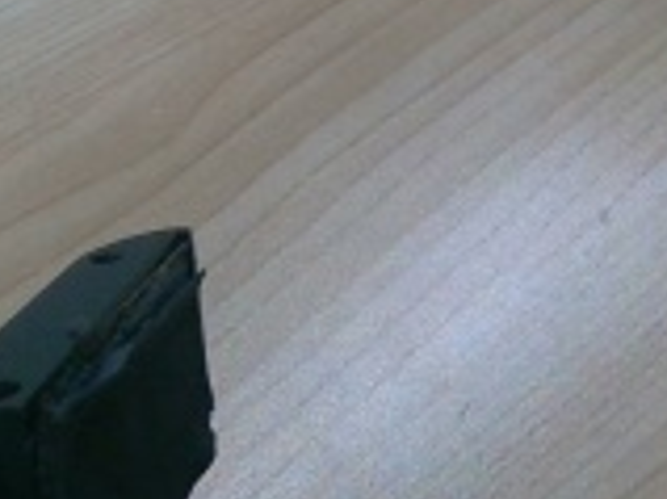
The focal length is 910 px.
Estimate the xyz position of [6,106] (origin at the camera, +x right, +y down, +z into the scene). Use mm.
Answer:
(-64, -28, 194)

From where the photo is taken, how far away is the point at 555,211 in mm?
177

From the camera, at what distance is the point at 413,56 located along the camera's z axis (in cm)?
19.8

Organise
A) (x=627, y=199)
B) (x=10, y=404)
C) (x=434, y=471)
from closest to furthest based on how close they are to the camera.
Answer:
(x=10, y=404) → (x=434, y=471) → (x=627, y=199)

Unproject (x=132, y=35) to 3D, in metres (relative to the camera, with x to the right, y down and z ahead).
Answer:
(-0.041, -0.045, 0.203)

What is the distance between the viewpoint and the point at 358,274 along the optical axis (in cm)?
17.2

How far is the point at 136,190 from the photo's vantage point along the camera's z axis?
0.602ft

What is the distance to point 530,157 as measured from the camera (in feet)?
0.604

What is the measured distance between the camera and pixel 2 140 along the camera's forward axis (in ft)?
0.624

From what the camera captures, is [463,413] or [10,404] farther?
[463,413]

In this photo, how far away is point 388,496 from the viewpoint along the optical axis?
0.151 meters

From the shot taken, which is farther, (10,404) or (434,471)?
(434,471)

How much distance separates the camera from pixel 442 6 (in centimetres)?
20.5

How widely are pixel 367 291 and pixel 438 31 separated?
66 millimetres

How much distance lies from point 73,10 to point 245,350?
3.50 inches

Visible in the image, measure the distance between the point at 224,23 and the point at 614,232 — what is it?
95 mm

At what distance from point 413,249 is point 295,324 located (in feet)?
0.088

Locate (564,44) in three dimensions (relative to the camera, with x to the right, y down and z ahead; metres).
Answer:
(0.051, -0.045, 0.199)

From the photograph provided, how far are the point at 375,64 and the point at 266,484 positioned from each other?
3.62 inches

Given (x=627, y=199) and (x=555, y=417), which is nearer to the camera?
(x=555, y=417)

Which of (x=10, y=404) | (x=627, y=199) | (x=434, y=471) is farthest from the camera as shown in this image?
(x=627, y=199)

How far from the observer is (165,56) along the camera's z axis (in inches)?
7.86

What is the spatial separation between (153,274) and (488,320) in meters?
0.083
